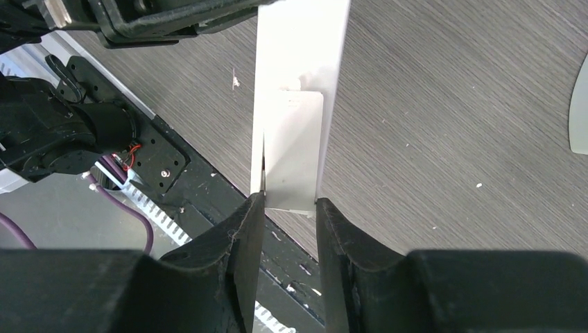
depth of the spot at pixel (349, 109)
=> 31.2 cm
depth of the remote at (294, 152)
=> 13.8 cm
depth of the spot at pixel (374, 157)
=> 31.7 cm
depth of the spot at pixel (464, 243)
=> 31.6 cm
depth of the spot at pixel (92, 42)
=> 37.1 cm
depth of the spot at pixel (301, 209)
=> 15.1 cm
